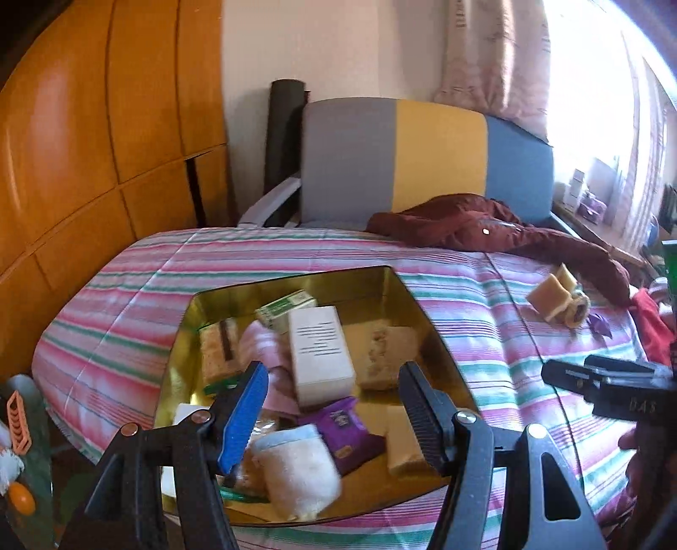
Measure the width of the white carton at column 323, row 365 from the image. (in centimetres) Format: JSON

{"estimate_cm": 5.0}

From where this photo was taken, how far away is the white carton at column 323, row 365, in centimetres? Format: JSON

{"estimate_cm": 22.1}

